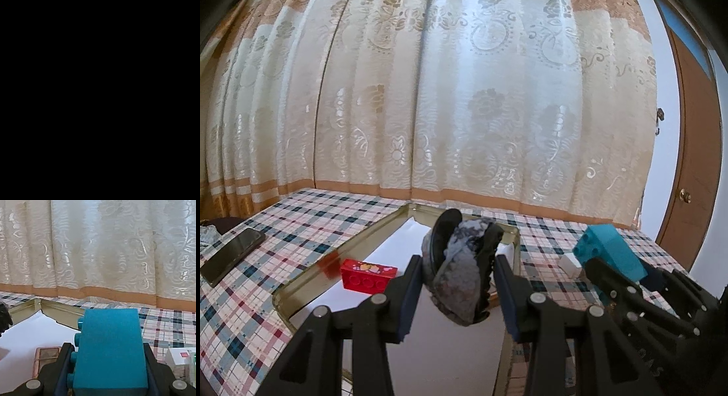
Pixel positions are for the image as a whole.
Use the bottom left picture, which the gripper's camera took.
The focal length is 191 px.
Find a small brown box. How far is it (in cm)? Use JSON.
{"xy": [48, 355], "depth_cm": 25.4}
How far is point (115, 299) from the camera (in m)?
0.52
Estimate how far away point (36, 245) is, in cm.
51.4
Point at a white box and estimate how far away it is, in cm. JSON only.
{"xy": [177, 355], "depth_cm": 25.2}
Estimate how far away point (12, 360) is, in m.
0.26
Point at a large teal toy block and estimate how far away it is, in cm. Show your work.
Pixel: (110, 358)
Endpoints: (75, 360), (145, 358)
Apparent size = √((145 - 75)² + (360 - 358)²) = 70 px
Actual size ≈ 3.8 cm
Depth = focal length · actual size / apparent size = 191 · 3.8 / 70 = 10.4 cm
